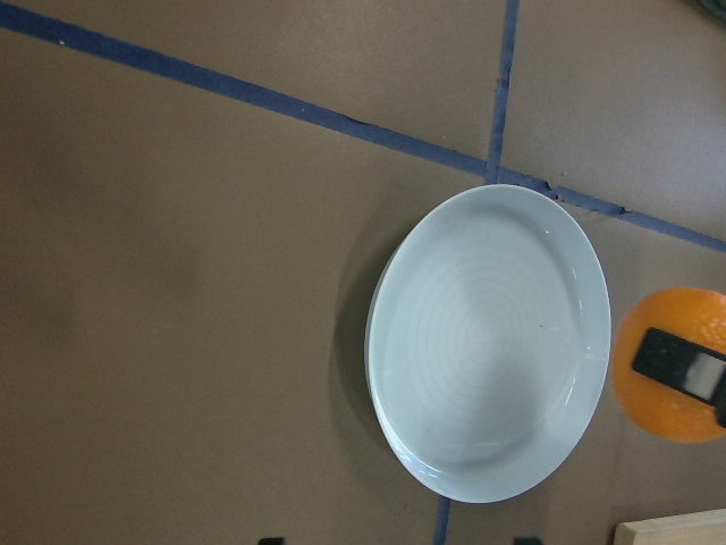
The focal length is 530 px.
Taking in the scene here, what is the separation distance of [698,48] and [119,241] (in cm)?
46.0

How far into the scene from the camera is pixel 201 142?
0.246 m

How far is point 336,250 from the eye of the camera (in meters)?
0.281

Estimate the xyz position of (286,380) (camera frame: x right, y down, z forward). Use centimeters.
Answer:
(-4.0, 5.4, 27.0)

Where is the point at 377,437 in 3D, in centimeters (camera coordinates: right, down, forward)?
(0.8, 9.1, 29.7)

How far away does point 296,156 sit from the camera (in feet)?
0.881

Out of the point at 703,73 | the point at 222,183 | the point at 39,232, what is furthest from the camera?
the point at 703,73

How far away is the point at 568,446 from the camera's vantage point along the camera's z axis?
34.8 cm

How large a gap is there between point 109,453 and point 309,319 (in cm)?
10.9

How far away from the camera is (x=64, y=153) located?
221 millimetres

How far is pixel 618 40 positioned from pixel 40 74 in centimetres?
36.9

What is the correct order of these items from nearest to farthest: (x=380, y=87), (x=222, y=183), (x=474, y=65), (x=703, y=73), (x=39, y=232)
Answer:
(x=39, y=232)
(x=222, y=183)
(x=380, y=87)
(x=474, y=65)
(x=703, y=73)

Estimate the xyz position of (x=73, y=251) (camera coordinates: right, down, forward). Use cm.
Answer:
(-12.3, -1.0, 22.3)

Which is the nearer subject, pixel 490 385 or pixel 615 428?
pixel 490 385

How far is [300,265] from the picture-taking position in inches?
10.70

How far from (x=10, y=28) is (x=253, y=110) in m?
0.102

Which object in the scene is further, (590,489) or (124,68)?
(590,489)

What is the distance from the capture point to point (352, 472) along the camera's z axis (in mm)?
291

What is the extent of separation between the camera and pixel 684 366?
10.05 inches

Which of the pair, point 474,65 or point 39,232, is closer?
point 39,232

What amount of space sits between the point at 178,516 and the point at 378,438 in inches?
4.31

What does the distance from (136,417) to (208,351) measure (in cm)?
4.2

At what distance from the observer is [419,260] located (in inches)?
11.74
